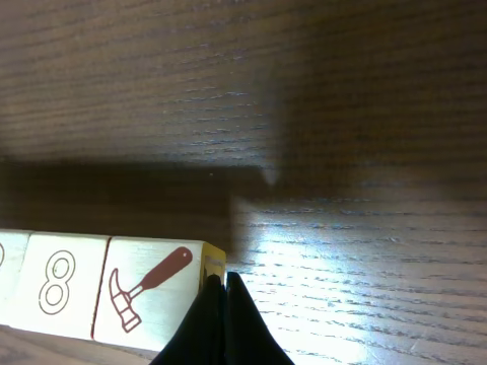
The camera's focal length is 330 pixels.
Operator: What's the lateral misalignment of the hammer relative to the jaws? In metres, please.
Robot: 0.010 to the left
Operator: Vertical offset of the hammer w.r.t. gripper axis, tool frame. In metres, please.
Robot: 0.011 up
